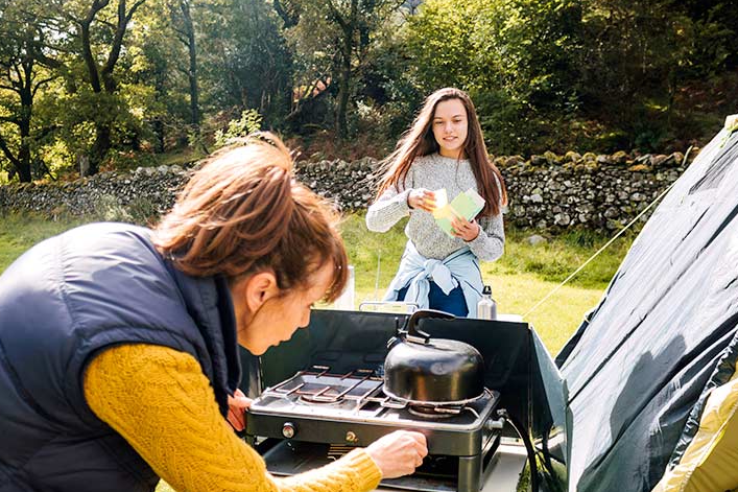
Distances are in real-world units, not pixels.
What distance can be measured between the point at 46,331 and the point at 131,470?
27cm

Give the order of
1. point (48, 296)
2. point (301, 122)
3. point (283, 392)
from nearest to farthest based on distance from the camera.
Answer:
point (48, 296)
point (283, 392)
point (301, 122)

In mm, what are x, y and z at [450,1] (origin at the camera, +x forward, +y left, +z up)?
(10839, -1215, 3645)

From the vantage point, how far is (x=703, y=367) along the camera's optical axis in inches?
64.7

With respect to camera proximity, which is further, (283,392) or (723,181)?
(723,181)

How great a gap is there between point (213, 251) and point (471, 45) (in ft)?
33.4

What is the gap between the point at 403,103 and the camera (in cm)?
1215

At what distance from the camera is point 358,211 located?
32.2 feet

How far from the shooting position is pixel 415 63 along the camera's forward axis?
11695 mm

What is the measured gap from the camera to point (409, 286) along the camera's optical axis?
2.68m

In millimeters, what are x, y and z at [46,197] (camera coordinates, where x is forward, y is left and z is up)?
(13406, 5923, 883)

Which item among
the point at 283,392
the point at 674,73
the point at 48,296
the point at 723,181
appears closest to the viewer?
the point at 48,296

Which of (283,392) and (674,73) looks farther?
(674,73)

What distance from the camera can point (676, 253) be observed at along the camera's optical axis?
2322 millimetres

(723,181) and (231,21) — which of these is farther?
(231,21)

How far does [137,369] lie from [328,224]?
0.38 m

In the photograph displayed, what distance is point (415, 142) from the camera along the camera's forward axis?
9.28ft

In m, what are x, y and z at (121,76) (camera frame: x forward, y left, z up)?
(16.38, 5.57, 3.81)

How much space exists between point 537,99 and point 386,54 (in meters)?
3.24

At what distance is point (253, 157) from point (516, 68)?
31.8 ft

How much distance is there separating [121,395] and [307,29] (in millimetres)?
13003

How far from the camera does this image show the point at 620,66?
33.4ft

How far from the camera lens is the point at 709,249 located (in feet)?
6.59
